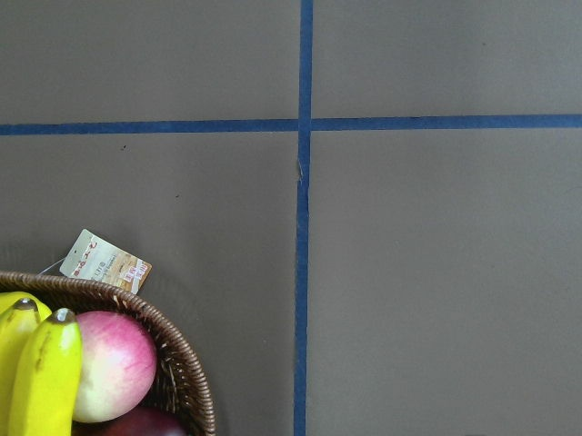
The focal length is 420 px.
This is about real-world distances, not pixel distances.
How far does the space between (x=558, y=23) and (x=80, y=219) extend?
0.425 meters

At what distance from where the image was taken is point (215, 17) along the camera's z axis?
1.172 ft

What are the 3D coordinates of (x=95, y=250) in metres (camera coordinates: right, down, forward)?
(-0.172, 0.029, 0.366)

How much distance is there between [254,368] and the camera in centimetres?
35.7

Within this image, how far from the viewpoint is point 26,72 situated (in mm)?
382

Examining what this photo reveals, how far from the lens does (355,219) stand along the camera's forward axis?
34.3 cm

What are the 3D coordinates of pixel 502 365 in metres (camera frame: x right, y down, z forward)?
(0.165, 0.117, 0.330)

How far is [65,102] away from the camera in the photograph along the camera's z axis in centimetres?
37.7

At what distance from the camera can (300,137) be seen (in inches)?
13.73

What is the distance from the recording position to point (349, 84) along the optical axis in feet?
1.123

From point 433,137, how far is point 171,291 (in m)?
0.254

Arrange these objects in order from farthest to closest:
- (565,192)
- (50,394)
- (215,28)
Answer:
1. (215,28)
2. (565,192)
3. (50,394)

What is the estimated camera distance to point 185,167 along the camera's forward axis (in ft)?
1.190

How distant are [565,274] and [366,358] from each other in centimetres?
16.7

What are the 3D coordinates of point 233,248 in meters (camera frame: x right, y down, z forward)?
(-0.050, 0.027, 0.358)

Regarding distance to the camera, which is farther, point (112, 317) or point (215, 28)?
point (215, 28)

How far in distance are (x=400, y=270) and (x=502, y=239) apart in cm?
8.2

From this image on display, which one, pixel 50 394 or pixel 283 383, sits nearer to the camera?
pixel 50 394

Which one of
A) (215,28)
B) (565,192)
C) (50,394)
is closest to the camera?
(50,394)

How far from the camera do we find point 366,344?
1.129 feet

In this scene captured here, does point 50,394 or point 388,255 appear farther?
point 388,255

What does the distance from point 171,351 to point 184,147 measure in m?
0.172

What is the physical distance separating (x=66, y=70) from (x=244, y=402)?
1.092 feet
